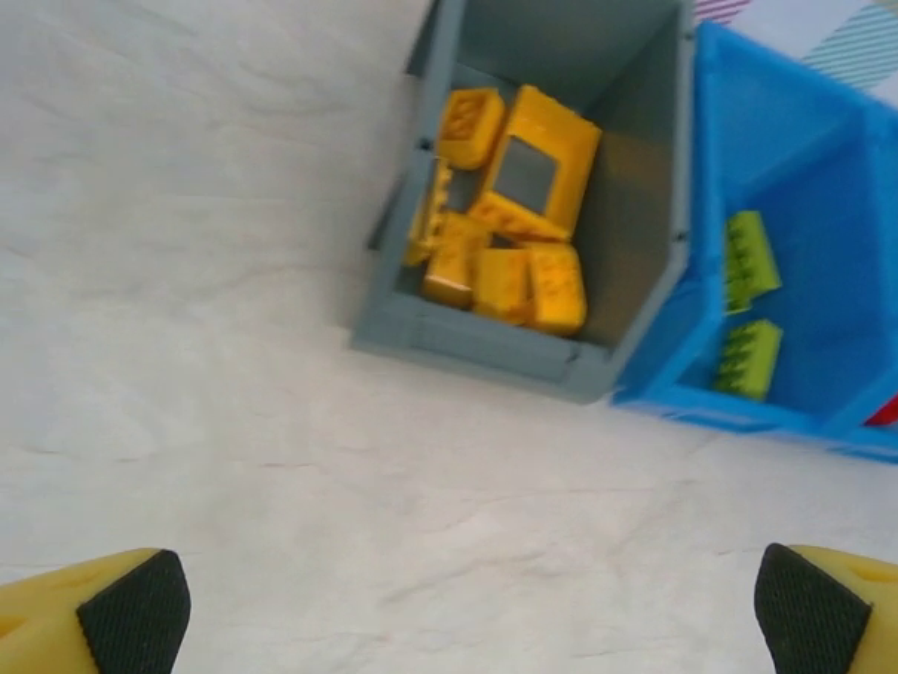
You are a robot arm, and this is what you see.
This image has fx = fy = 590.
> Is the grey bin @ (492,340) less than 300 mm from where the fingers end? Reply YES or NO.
YES
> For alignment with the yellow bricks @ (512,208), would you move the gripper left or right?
Right
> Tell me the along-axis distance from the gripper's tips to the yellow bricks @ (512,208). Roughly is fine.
About 0.31 m
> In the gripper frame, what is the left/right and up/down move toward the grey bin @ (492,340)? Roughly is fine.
0.01 m to the right, 0.06 m down
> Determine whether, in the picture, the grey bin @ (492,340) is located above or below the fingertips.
Above
